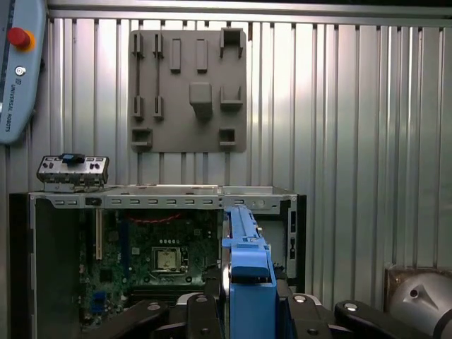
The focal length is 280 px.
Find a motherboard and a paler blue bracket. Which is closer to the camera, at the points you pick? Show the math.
Motherboard: at (140, 254), depth ≈ 49.0 cm
Paler blue bracket: at (253, 282), depth ≈ 13.1 cm
Compare the depths: 13.1 < 49.0
Answer: paler blue bracket
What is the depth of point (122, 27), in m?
0.500
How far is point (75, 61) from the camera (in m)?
0.498
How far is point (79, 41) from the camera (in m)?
0.498
